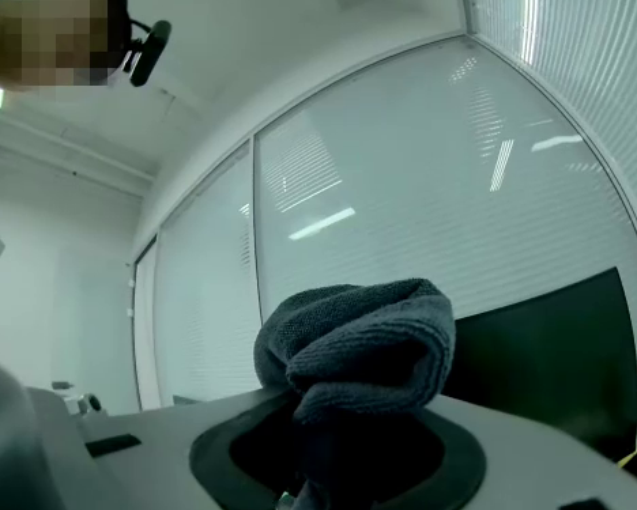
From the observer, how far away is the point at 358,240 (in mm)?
625

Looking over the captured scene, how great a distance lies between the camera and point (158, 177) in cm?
222.1

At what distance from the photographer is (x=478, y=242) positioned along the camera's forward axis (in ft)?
1.458

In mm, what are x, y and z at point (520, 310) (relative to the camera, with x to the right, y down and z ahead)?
(323, 81, 233)

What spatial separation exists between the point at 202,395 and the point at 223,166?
1336 millimetres

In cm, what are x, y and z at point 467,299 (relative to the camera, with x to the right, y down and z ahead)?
(36.9, 10.4, 42.5)

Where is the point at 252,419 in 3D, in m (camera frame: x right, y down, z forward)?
(-0.025, 0.057, 0.058)

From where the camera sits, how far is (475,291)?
420 mm

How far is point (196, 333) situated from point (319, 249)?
0.839 m

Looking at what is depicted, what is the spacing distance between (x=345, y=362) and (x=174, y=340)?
148.0cm

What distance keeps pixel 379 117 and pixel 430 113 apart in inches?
7.68

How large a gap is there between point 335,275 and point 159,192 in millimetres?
2381

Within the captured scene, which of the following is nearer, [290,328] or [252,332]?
[290,328]

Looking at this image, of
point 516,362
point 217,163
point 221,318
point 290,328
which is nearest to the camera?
point 290,328

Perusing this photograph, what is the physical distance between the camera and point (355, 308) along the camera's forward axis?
86mm

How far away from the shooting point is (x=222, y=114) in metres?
1.570

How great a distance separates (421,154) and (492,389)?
0.659 meters

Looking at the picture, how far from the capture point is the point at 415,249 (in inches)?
20.77

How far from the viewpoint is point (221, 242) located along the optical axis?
101.8 cm

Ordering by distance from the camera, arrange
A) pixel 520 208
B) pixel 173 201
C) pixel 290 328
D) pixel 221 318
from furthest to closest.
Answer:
1. pixel 173 201
2. pixel 221 318
3. pixel 520 208
4. pixel 290 328

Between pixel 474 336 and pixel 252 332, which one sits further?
pixel 252 332

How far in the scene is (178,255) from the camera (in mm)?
1298
